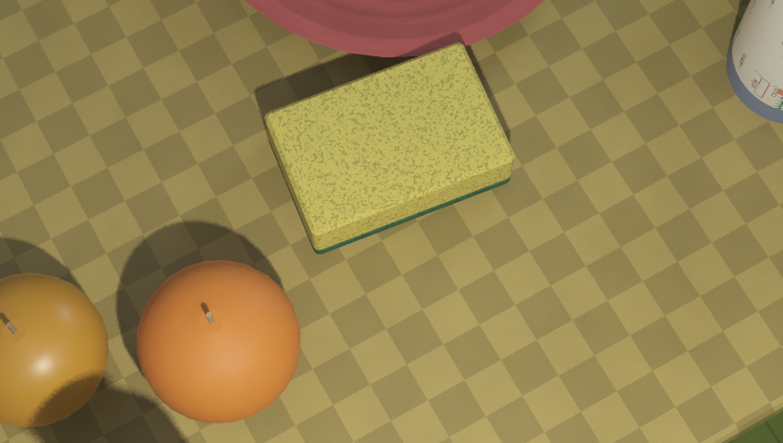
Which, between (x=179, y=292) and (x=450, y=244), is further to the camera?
(x=450, y=244)

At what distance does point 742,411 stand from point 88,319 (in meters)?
0.311

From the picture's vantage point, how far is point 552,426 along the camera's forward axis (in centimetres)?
73.6

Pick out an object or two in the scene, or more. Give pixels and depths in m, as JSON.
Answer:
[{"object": "sponge", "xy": [389, 148], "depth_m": 0.748}]

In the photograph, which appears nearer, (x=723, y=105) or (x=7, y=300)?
(x=7, y=300)

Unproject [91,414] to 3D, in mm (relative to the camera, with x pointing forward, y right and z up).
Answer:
(737, -143, -92)

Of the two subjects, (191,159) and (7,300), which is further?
(191,159)

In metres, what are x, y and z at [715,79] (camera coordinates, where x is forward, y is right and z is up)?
(0.796, 0.167, 0.073)

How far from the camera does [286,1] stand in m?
0.792

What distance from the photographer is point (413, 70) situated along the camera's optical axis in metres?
0.762

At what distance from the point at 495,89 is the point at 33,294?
0.842 ft

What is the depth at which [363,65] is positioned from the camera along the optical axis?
798mm

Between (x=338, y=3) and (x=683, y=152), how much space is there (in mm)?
193

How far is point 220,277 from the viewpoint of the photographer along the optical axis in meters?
0.693

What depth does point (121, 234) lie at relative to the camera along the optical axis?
767 millimetres

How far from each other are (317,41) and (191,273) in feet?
0.490

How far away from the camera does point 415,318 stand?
2.471 ft

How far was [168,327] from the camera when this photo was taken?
68.4 centimetres
